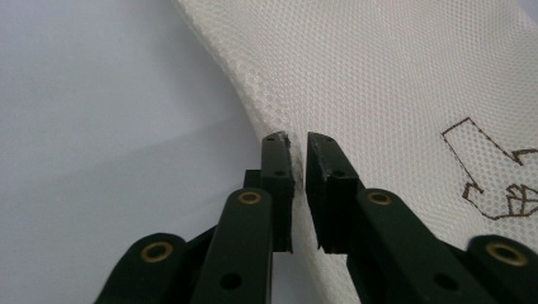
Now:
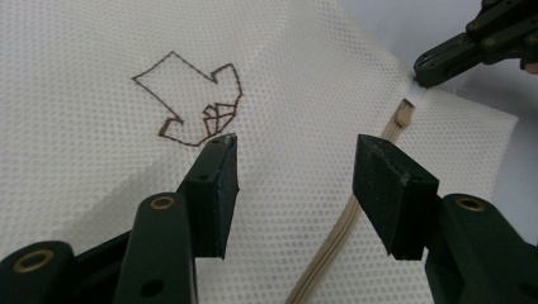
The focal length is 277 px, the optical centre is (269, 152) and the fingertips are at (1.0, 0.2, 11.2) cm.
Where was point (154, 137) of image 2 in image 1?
[457, 197]
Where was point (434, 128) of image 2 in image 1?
out of view
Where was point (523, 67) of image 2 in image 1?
out of view
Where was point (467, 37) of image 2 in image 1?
out of view
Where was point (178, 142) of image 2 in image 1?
[477, 209]
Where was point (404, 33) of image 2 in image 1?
out of view
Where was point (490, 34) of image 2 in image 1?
out of view
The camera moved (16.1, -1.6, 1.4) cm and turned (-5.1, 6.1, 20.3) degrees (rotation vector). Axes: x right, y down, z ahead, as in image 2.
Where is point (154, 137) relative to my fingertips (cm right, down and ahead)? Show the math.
Same point in image 1: (457, 197)
Lens distortion: small
With the camera's turn undone = (457, 197) rotated by (5.1, -6.1, -20.3) degrees = (417, 112)
Parallax in x = 417 − 154 = 263 px
Pixels from centre = 417 − 269 = 148 px
Depth = (focal length × move right − pixels from centre × move ahead) / parallax = (277 × 16.1 − 148 × 1.4) / 263 = (4459.7 − 207.2) / 263 = 4252.5 / 263 = 16.2 cm
Right of the camera = (x − centre x) × depth / focal length = (154 − 269) × 16.2 / 277 = -6.7 cm
Down from the camera = (y − centre y) × depth / focal length = (137 − 152) × 16.2 / 277 = -0.9 cm
From the fingertips = (right, down, depth) − fingertips = (-6.7, -0.9, 16.2) − (1.0, 0.2, 11.2) = (-7.7, -1.1, 5.0) cm
Between the fingers? no
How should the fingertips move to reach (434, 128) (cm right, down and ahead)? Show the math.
Same point in image 1: out of view, so can't triangulate
Estimated depth ≈ 20.8 cm
Right of the camera ≈ 12.6 cm
Down from the camera ≈ -1.8 cm
From the fingertips = (right, down, depth) − fingertips = (12.6, -1.8, 20.8) − (1.0, 0.2, 11.2) = (11.6, -2.0, 9.6) cm
Between the fingers? no
